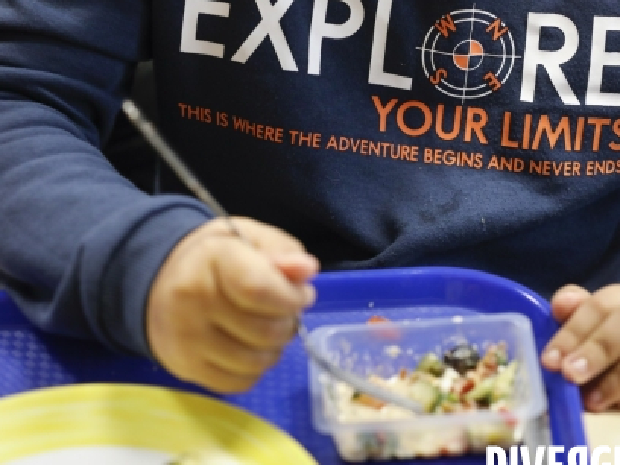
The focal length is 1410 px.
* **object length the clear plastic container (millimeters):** 110
